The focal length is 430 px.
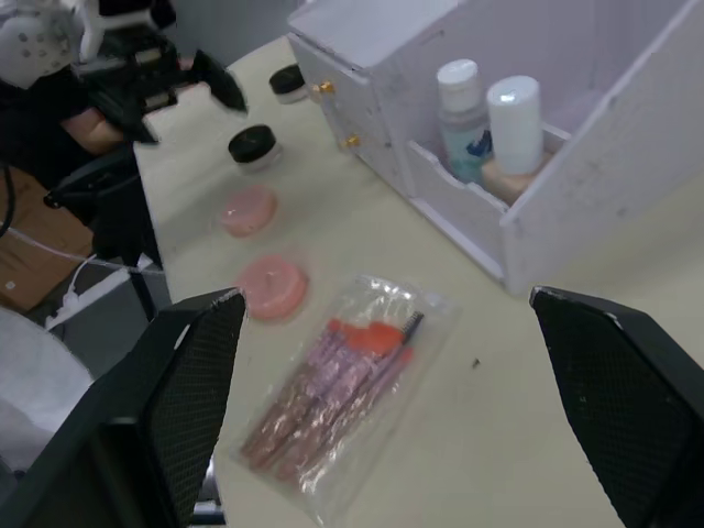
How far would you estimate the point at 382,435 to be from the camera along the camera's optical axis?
0.245 metres

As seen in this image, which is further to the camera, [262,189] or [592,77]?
[262,189]

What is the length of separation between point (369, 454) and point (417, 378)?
0.052 m

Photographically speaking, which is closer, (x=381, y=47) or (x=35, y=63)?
(x=381, y=47)

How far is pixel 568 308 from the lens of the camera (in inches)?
3.44

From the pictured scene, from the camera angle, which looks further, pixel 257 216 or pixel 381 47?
pixel 257 216

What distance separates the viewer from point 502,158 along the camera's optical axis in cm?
22.9

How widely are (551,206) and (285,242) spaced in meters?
0.222

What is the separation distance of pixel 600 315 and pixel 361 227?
0.290m

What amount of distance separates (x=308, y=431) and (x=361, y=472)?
0.132 feet

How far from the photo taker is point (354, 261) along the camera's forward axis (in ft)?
1.111

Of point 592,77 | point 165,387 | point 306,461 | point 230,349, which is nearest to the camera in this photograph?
point 165,387

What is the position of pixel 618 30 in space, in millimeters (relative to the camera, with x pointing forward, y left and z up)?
(303, -189, 164)

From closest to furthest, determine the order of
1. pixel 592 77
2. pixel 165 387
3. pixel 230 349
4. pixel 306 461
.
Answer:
pixel 165 387, pixel 230 349, pixel 306 461, pixel 592 77

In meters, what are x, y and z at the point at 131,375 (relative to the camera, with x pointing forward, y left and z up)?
(0.062, 0.032, -0.017)

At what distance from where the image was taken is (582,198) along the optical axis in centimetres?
24.2

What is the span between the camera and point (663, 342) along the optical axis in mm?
69

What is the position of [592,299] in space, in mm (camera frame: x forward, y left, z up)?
(85, -48, -8)

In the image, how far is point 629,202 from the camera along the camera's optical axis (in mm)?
268

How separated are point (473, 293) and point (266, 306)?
0.494 ft

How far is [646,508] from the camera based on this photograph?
6.6cm

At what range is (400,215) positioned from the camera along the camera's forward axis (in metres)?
0.356

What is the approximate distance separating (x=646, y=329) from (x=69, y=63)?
0.451 meters
